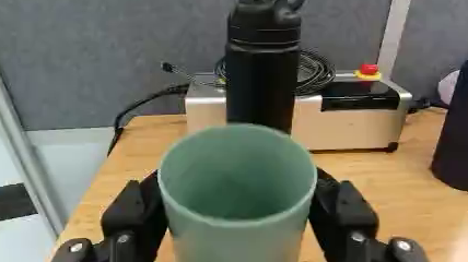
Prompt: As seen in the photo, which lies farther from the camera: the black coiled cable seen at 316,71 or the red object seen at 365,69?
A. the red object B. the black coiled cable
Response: A

